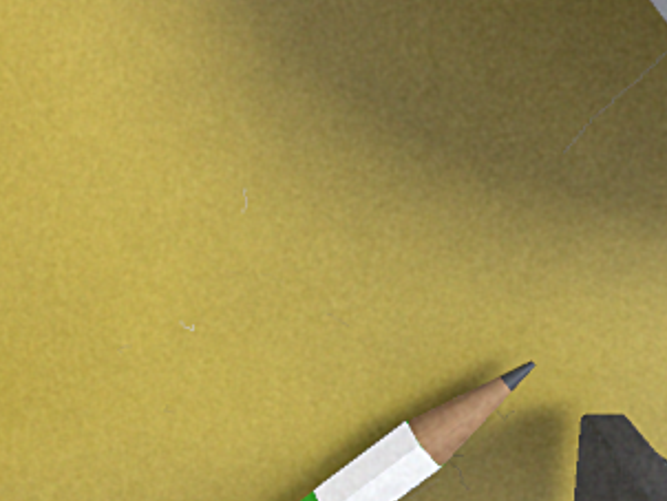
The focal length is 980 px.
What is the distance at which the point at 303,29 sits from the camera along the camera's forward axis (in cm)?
14.7

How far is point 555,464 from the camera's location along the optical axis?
0.558ft

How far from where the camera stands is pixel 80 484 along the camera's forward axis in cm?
16.7

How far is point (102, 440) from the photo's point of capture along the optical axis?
0.165 metres

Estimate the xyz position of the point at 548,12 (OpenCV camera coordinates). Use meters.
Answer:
(0.032, -0.036, 0.148)

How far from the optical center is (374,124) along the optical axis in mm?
152

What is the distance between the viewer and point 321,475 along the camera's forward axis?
0.169 metres

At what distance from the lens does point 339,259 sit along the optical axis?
0.158 m

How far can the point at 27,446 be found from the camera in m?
0.165

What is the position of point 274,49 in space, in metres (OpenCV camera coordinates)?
(-0.009, -0.031, 0.147)

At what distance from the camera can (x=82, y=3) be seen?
14.4 cm
